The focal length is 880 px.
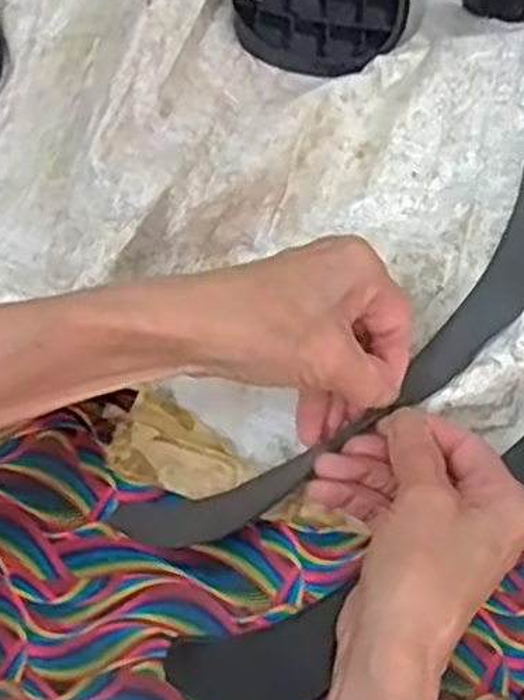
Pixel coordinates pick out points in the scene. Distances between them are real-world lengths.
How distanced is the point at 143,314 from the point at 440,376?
16.3cm

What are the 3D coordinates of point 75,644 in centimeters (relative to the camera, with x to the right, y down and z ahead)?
(-8.4, 13.4, 39.8)

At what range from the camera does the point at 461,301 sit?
0.45m

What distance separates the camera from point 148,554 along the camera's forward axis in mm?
421

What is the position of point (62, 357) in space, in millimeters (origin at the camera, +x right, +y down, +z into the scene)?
(-75, 3, 337)

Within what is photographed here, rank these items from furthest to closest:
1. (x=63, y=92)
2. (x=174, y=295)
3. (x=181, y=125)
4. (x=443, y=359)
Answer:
(x=63, y=92)
(x=181, y=125)
(x=443, y=359)
(x=174, y=295)

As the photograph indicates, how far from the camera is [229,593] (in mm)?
409

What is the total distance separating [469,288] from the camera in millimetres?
453

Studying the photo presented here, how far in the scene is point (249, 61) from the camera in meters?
0.53

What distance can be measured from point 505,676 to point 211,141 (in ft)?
1.04

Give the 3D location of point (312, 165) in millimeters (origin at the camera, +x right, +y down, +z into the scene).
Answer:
(30, -106, 511)

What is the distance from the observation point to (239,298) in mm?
347

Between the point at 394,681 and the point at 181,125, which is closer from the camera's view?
the point at 394,681

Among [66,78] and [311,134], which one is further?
[66,78]

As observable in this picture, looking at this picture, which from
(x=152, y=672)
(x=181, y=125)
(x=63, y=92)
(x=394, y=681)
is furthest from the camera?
(x=63, y=92)

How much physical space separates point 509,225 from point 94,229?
212 millimetres

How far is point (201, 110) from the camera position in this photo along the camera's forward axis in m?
0.51

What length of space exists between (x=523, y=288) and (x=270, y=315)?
0.15m

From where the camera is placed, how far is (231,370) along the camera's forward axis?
1.167ft

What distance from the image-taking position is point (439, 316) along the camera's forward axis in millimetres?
454

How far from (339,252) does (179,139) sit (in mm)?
159

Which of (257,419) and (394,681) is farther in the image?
(257,419)

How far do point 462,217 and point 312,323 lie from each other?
0.512 ft
